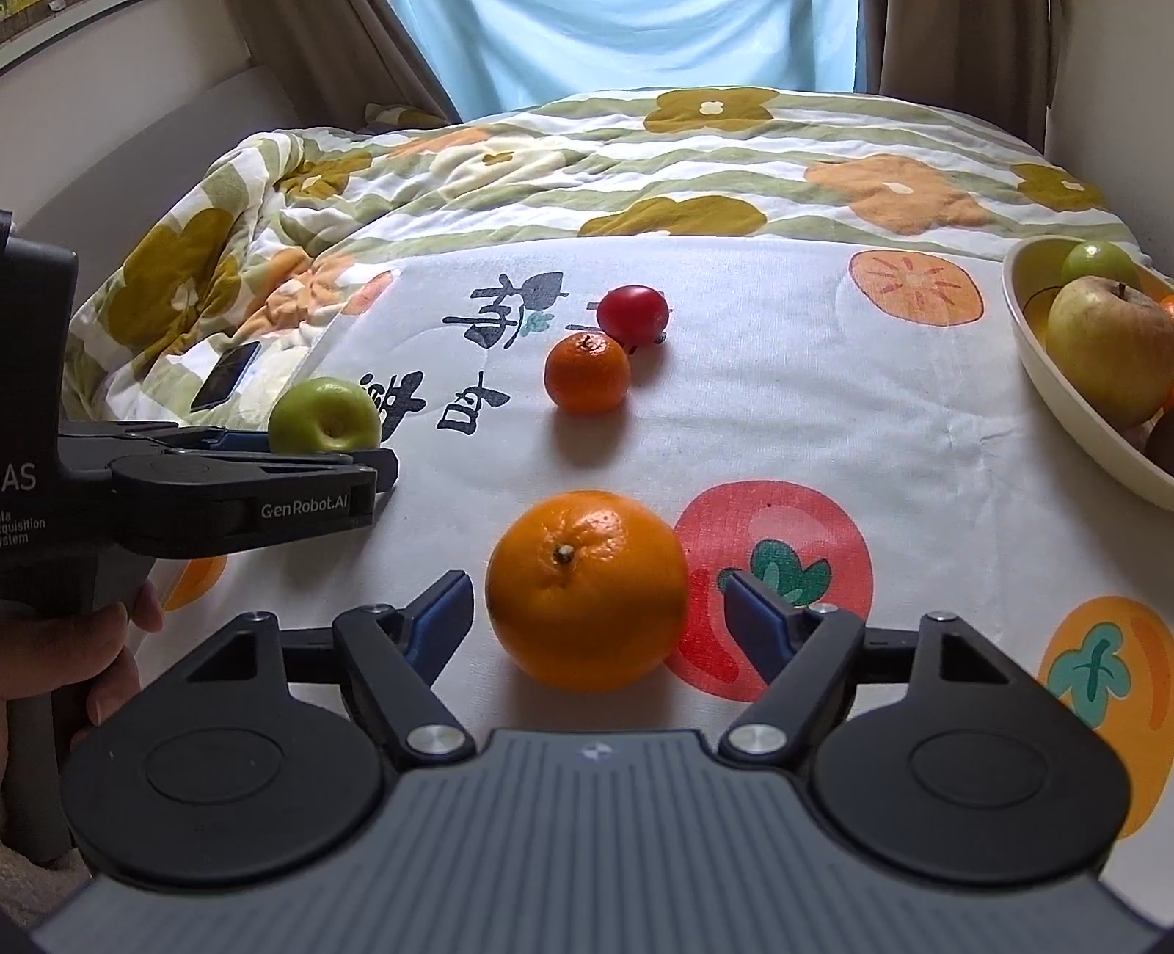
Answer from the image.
If a function returns true when its first argument is nearer the camera, does `check(the cherry tomato near column 633, row 312, the large orange near column 588, row 574)` return true?
No

Which of the cherry tomato near column 633, row 312 or the large orange near column 588, row 574 leaves more empty space between itself and the bottom of the image?
The cherry tomato

Scanning this photo from bottom to top, which of the large orange near column 588, row 574 or the cherry tomato near column 633, row 312 do you reach last?
The cherry tomato

With 12 o'clock as straight ahead, which is closer to the direction of the fruit bowl near column 1033, row 263 for a viewer in front of the camera looking back at it: 9 o'clock or 3 o'clock?
9 o'clock

If the large orange near column 588, row 574 were put where the cherry tomato near column 633, row 312 is and the cherry tomato near column 633, row 312 where the large orange near column 588, row 574 is, would the cherry tomato near column 633, row 312 be moving away from the camera?
No

